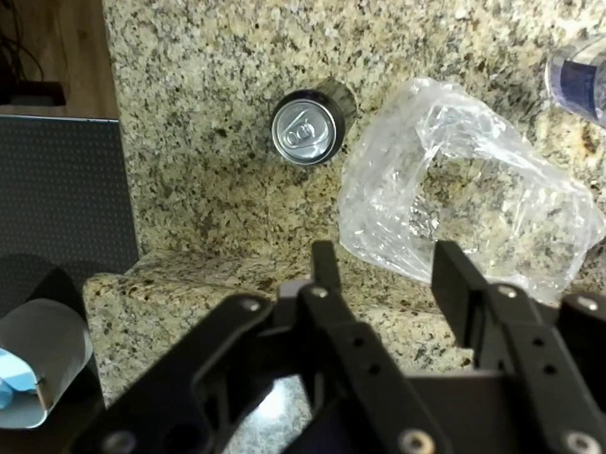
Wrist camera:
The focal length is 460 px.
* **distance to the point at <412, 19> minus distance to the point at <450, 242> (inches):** 11.0
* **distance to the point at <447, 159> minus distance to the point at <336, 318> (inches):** 14.7
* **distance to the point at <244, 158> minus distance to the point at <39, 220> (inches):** -41.7
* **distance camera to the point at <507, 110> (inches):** 17.9
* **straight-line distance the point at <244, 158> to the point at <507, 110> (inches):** 11.1
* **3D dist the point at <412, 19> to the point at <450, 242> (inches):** 13.8
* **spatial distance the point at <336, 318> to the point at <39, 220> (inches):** 68.4
